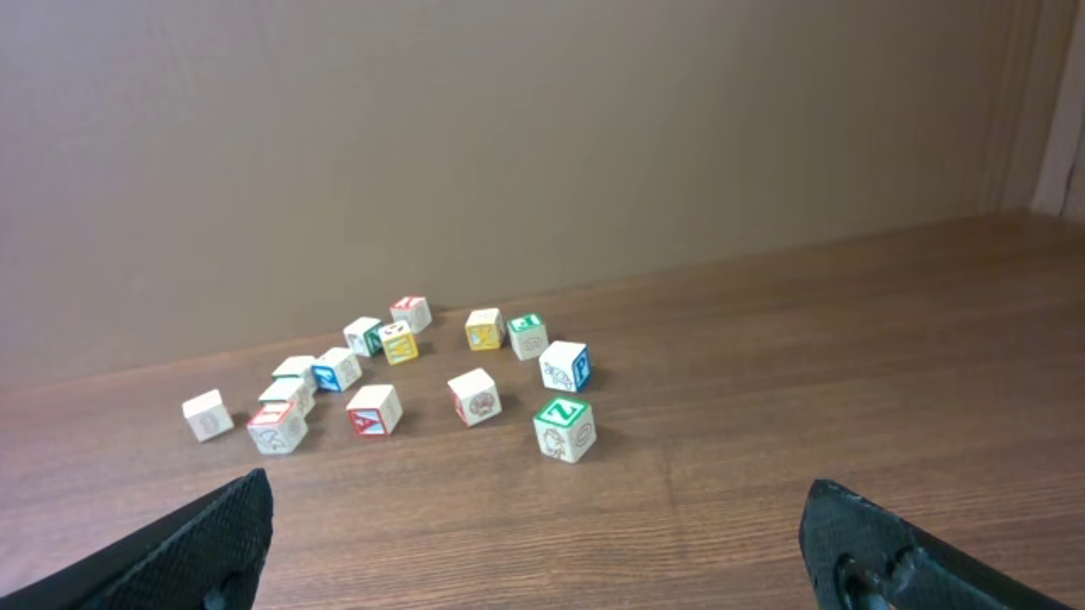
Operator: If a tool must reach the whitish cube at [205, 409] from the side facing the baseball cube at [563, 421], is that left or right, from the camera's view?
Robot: right
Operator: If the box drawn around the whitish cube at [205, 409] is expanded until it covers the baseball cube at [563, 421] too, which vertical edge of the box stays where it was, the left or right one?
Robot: left
